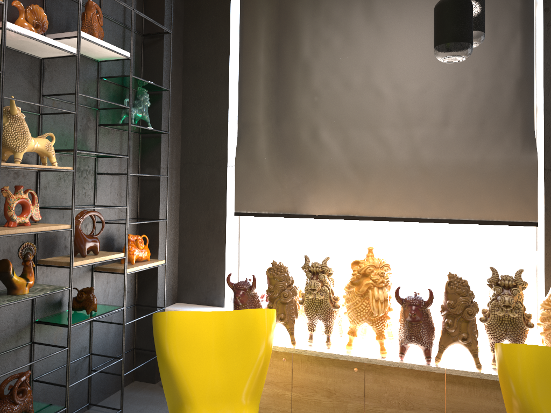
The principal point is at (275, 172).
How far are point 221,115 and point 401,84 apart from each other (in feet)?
4.73

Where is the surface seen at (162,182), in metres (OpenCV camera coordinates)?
(-0.90, 0.08, 3.76)

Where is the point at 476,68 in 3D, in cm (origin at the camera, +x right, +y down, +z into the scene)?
(139, -72, 329)

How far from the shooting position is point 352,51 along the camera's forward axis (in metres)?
3.57

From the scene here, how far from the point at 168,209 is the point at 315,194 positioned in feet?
3.93

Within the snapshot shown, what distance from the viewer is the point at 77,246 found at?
115 inches

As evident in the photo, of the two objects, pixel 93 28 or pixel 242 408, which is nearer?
pixel 242 408

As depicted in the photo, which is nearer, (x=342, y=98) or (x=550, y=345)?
(x=550, y=345)

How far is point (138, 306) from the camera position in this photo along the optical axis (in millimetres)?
3754

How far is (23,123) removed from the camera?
2.46 metres

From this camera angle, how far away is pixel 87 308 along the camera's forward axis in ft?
9.66

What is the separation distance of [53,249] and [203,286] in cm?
132

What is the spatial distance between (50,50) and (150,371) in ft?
8.12

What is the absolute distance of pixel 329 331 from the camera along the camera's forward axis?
117 inches

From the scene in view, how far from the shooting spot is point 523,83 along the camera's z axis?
3194 mm

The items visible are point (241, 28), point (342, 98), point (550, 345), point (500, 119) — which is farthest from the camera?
point (241, 28)

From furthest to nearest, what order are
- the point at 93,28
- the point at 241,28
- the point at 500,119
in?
the point at 241,28 > the point at 500,119 > the point at 93,28

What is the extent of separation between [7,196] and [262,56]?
2137mm

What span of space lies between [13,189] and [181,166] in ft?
4.97

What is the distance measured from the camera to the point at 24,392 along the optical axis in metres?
2.49

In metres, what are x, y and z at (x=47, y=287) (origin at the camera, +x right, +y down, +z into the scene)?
(-1.29, 0.65, 2.69)

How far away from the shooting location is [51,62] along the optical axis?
2932 mm

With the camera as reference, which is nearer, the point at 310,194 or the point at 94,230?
the point at 94,230
